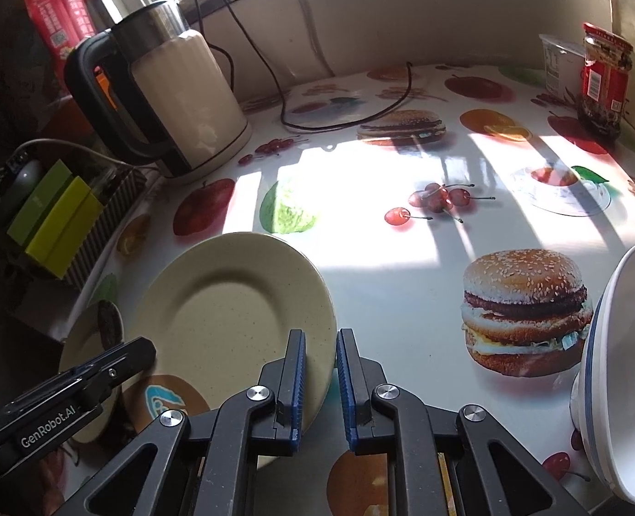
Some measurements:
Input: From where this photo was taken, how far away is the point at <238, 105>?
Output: 0.33 meters.
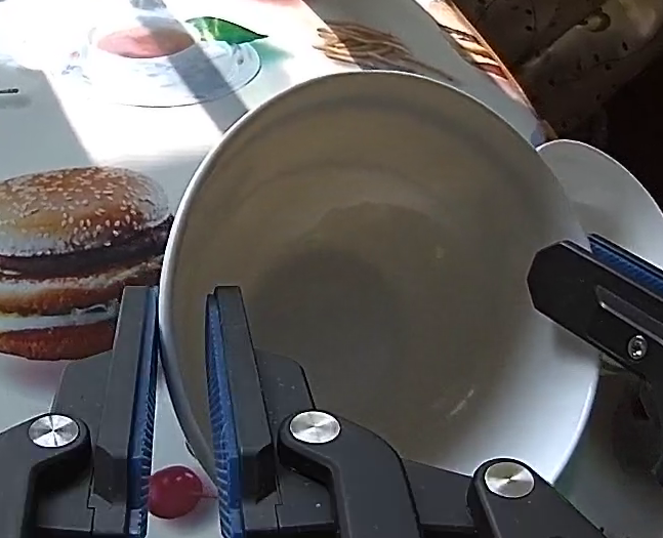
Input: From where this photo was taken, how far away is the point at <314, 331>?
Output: 0.16 meters.
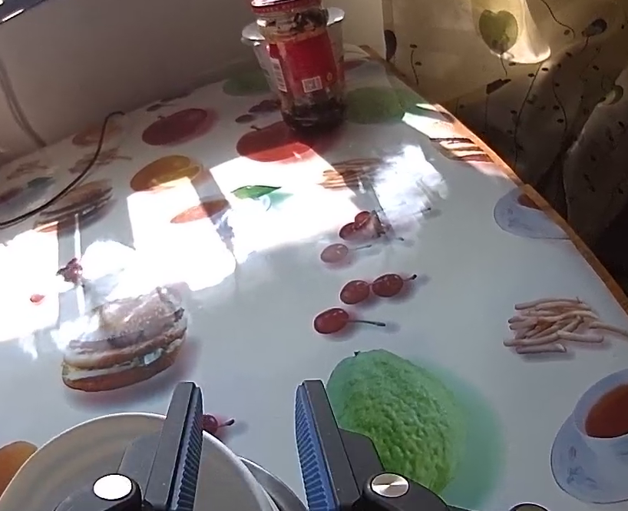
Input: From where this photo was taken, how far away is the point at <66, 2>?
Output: 0.49 meters.
